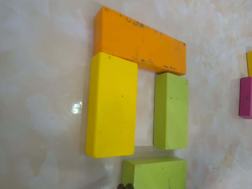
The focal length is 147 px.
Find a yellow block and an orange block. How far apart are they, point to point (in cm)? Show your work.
Yellow block: pixel (111, 105), depth ≈ 9.2 cm
Orange block: pixel (139, 41), depth ≈ 10.7 cm
Difference across the image ≈ 4.8 cm
Depth difference = 10.7 - 9.2 = 1.5 cm
Straight-line distance = √(difference across the image² + depth difference²) = √(4.8² + 1.5²) = 5.0 cm
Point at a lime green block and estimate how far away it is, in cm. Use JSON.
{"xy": [170, 111], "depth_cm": 12.3}
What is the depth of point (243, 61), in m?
0.254
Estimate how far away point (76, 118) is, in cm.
9.4
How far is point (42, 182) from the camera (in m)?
0.083
